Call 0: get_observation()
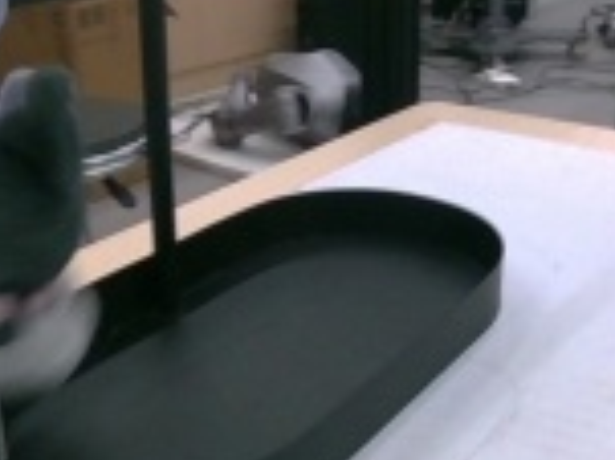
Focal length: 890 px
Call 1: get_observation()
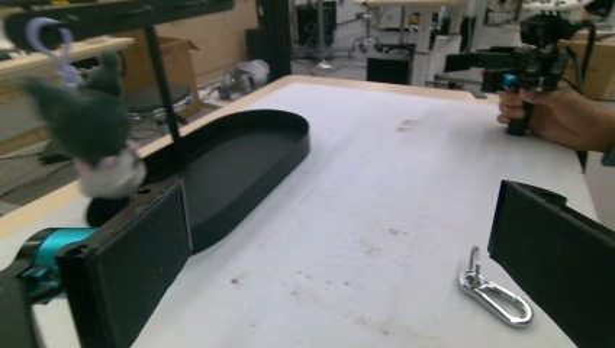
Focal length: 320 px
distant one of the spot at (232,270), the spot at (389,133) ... spot at (389,133)
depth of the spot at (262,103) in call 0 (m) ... 2.5
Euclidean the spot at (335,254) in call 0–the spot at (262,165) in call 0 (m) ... 2.0
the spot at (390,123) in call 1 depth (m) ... 0.5
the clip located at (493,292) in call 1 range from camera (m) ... 0.2
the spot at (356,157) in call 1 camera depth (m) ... 0.4
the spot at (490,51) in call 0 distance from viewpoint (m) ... 3.6
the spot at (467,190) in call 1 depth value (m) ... 0.3
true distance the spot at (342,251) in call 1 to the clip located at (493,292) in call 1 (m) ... 0.1
